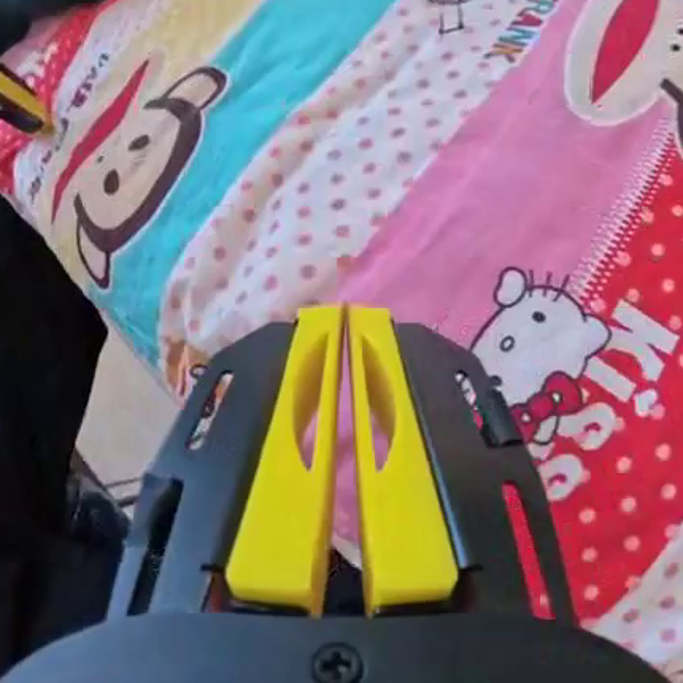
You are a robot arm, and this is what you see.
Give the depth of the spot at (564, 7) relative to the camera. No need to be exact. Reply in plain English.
Seen from the camera, the spot at (564, 7) lies at a depth of 25cm.
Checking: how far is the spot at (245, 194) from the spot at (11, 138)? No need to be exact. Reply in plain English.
The estimated distance from the spot at (11, 138) to the spot at (245, 194) is 37cm.
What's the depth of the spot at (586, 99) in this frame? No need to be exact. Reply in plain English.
The estimated depth of the spot at (586, 99) from the camera is 23cm.
